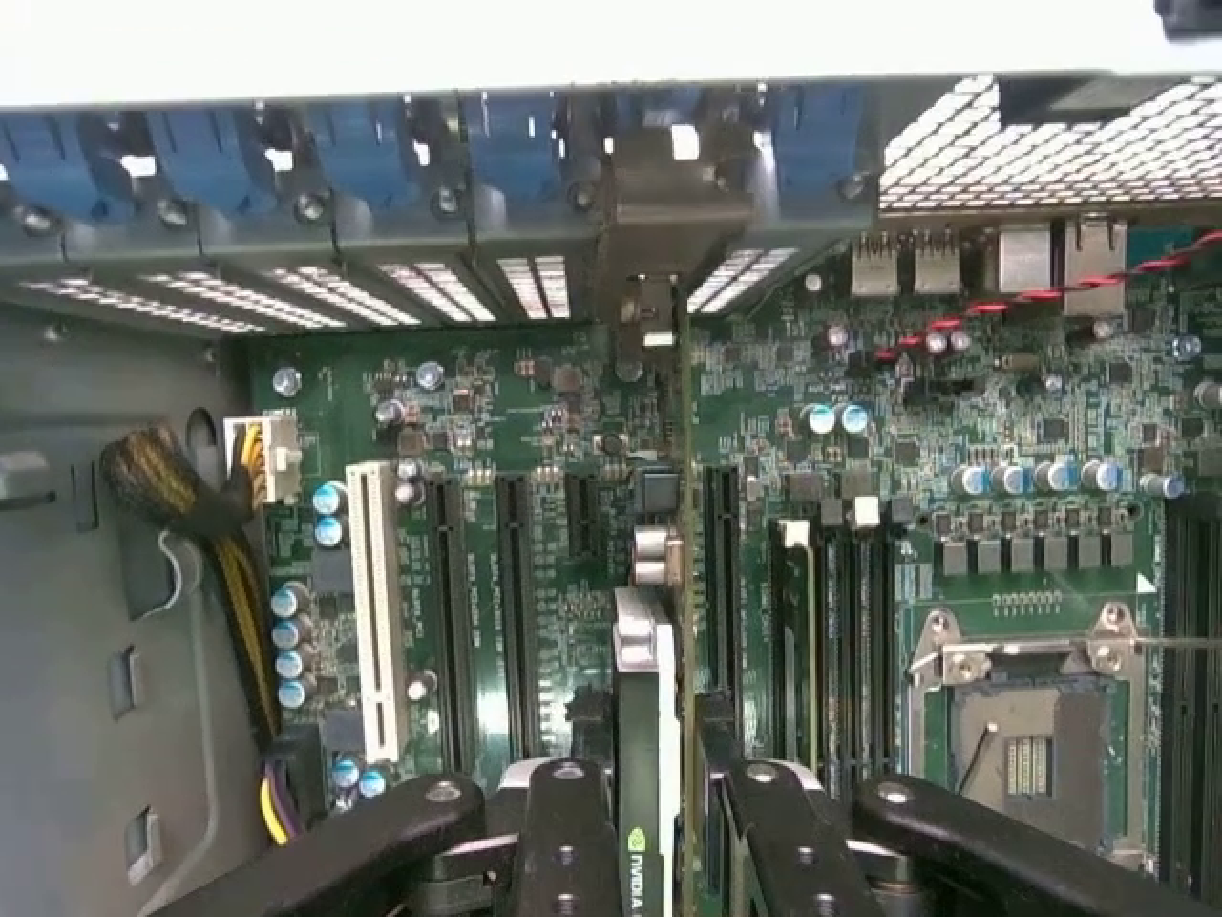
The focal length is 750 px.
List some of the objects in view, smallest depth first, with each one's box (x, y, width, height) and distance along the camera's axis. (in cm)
1. black yellow cable bundle: [101, 426, 180, 325], 15.3 cm
2. white power connector: [223, 415, 81, 89], 20.4 cm
3. white PCI slot: [346, 462, 61, 300], 21.2 cm
4. blue capacitor: [311, 481, 37, 35], 21.5 cm
5. blue capacitor: [313, 516, 33, 32], 21.6 cm
6. black RAM slot: [563, 472, 37, 88], 21.7 cm
7. black RAM slot: [703, 466, 40, 273], 21.8 cm
8. blue capacitor: [271, 581, 40, 38], 21.8 cm
9. blue capacitor: [271, 617, 38, 34], 21.8 cm
10. blue capacitor: [277, 678, 32, 33], 22.0 cm
11. black RAM slot: [426, 480, 51, 294], 22.0 cm
12. blue capacitor: [836, 403, 33, 33], 22.1 cm
13. blue capacitor: [330, 758, 31, 33], 22.3 cm
14. blue capacitor: [357, 768, 31, 31], 22.4 cm
15. black RAM slot: [495, 474, 49, 284], 22.5 cm
16. black RAM slot: [768, 522, 32, 238], 22.9 cm
17. black RAM slot: [869, 527, 28, 251], 23.0 cm
18. green motherboard: [250, 267, 966, 602], 23.0 cm

